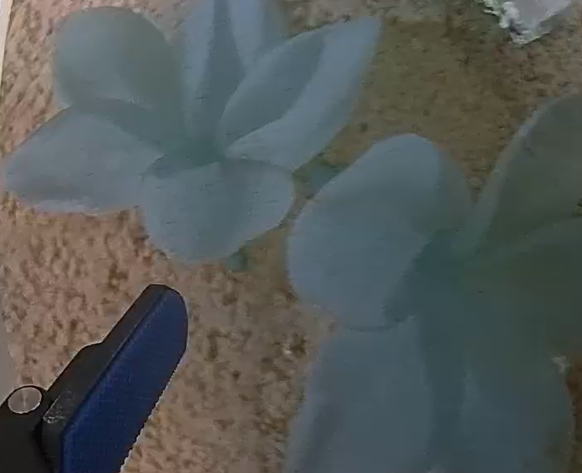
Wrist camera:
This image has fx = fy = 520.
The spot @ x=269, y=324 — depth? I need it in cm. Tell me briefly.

Roughly 23 cm from the viewpoint.

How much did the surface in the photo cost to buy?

Can't tell from the photo

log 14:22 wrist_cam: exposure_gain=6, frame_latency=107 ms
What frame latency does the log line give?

107 ms

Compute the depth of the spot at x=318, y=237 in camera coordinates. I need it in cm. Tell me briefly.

Estimated at 23 cm.

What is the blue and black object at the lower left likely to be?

A gripper finger

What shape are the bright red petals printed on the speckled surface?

The petals are pale blue-green, not red; they're rounded

